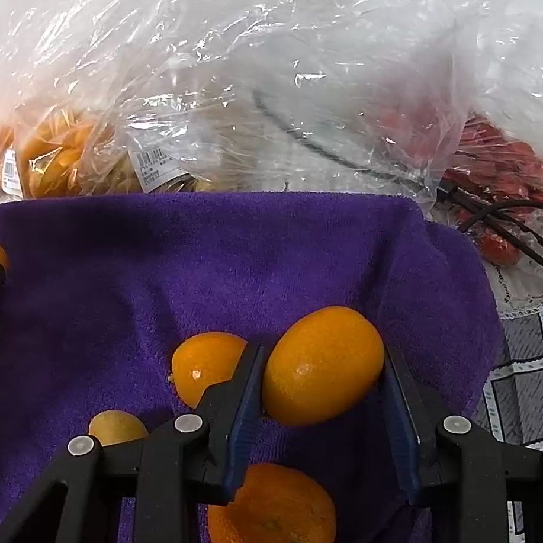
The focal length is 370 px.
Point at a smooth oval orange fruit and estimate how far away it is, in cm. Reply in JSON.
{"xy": [327, 360], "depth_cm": 9.9}
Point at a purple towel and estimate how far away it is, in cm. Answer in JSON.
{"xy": [109, 280], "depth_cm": 17.3}
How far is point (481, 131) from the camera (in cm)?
21.3
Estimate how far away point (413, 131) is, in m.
0.162
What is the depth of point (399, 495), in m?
0.099
